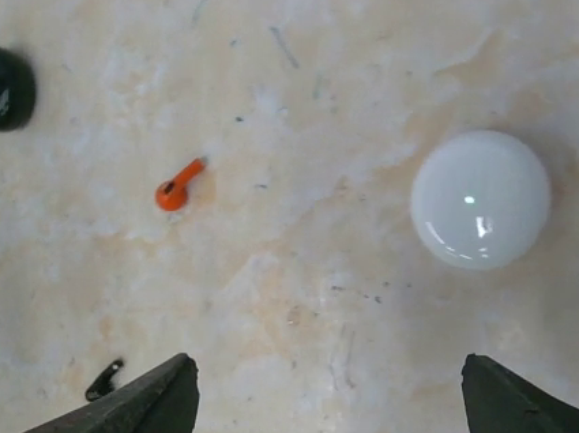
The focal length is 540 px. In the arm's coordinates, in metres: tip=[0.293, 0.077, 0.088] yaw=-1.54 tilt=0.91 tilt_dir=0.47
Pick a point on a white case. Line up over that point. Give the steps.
White case: pixel (480, 199)
Spot straight below the gripper: (429, 329)
Gap right in the image ≈ 0.026 m
Gap up in the image ≈ 0.050 m
Image right, in the arm's axes = (cos(yaw), sin(yaw)) = (cos(-1.54), sin(-1.54)) = (0.031, -1.000)
Image up, in the arm's axes = (-sin(yaw), cos(yaw)) = (1.000, 0.031)
Move = gap right × image right + gap up × image up = 0.026 × (0.031, -1.000) + 0.050 × (1.000, 0.031) = (0.051, -0.024) m
Goal = tip + move = (0.293, 0.077) + (0.051, -0.024) = (0.344, 0.053) m
Length of the move = √(0.051² + (-0.024)²) = 0.056 m
Lined up before moving (within 0.02 m)? 0.056 ≥ 0.02, so no
